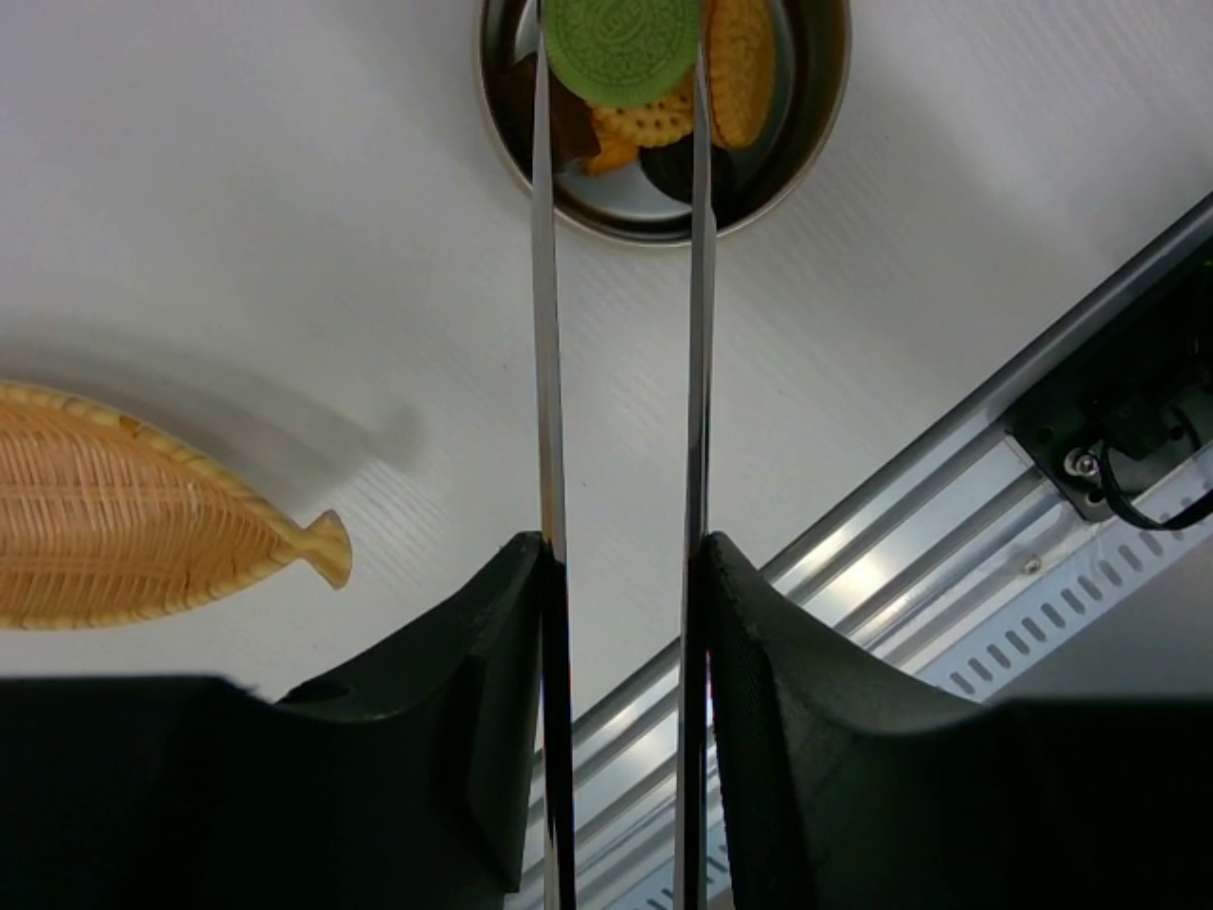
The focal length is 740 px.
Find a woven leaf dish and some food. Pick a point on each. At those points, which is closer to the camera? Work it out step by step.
Woven leaf dish: at (124, 526), depth: about 31.4 cm
Food: at (620, 52), depth: about 20.5 cm
Compare the depths: 20.5 < 31.4
Closer: food
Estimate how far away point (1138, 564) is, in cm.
34.4
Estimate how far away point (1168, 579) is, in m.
0.348
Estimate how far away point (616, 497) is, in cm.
32.5
